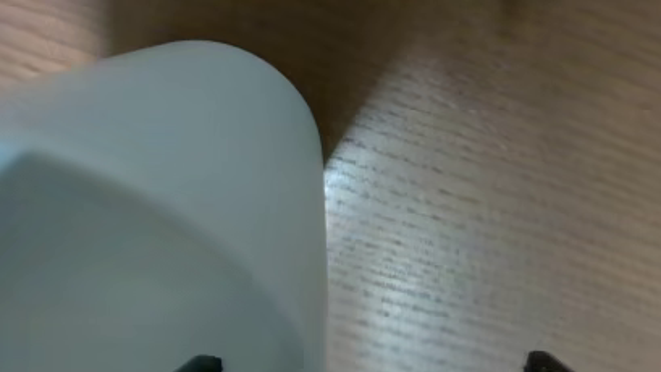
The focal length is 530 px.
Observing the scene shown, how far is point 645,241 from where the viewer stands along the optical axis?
5.69 inches

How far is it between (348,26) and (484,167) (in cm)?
5.1

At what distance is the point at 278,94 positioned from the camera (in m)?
0.12

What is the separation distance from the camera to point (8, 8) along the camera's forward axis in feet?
0.43

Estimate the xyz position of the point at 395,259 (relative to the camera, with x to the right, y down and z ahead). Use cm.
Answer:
(1.9, 2.2, 15.5)

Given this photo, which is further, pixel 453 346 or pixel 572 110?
pixel 453 346

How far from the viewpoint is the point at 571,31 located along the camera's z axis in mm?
120

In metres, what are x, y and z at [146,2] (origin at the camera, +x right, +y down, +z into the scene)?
(-0.043, -0.043, 0.127)

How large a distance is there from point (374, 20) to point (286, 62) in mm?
24

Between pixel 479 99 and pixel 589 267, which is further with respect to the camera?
pixel 589 267

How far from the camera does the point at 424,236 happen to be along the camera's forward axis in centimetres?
15.0

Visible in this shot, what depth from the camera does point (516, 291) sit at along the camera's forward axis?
0.16 meters

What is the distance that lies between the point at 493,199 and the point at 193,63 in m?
0.09

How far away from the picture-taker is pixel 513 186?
0.460ft

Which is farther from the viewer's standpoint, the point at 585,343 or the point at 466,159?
the point at 585,343

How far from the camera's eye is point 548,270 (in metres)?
0.15

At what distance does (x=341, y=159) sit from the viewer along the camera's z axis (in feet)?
0.46

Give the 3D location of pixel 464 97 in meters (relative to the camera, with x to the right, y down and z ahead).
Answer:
(0.034, -0.022, 0.130)

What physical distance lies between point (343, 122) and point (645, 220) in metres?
0.09

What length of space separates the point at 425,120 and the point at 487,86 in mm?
17

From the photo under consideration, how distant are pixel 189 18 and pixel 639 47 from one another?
107mm
